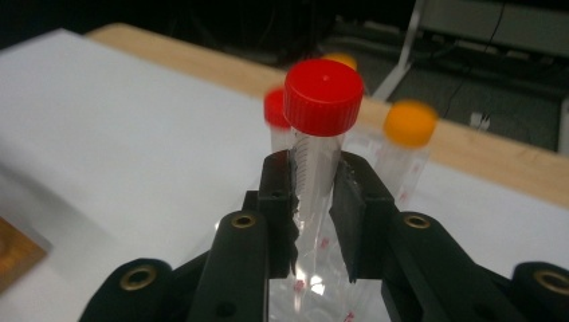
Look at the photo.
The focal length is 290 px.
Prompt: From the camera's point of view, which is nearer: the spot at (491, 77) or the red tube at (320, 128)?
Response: red tube at (320, 128)

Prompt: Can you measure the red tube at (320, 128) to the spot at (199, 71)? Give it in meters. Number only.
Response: 0.415

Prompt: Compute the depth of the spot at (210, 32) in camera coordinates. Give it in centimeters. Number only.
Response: 147.4

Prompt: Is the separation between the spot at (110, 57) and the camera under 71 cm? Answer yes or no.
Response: Yes

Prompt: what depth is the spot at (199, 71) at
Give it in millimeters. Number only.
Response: 436

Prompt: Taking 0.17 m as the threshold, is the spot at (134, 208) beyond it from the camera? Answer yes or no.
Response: Yes

